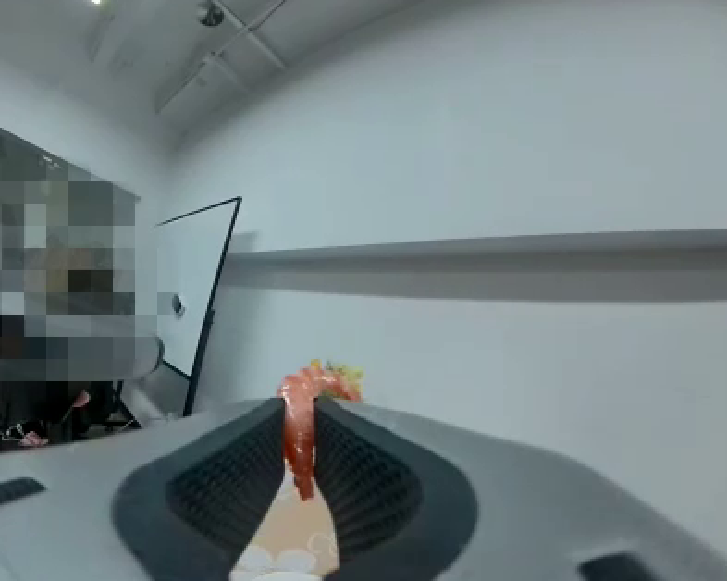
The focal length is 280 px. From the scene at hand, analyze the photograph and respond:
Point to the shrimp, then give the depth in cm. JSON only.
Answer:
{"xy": [300, 432], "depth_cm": 10.4}

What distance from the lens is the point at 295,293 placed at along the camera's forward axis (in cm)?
119.7

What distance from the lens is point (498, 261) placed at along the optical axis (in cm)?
85.1

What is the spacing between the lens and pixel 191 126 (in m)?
2.025

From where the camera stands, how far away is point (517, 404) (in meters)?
0.745

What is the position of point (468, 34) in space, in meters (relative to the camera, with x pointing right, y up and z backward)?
(0.490, 1.020, -0.889)

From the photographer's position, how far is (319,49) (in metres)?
1.352

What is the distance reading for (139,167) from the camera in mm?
1800

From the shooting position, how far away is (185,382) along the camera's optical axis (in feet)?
4.685

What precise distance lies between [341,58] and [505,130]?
1.025m

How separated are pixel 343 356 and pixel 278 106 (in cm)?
142.0

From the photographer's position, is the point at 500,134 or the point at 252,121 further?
the point at 252,121

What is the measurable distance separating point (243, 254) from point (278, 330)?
0.400m

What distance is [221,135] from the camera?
1653 millimetres

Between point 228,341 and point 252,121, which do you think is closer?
point 228,341

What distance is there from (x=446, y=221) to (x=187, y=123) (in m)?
2.545

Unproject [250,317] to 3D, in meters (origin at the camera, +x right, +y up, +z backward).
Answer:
(-0.545, -0.139, -1.294)

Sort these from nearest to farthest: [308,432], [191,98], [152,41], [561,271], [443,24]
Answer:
[308,432]
[561,271]
[443,24]
[152,41]
[191,98]
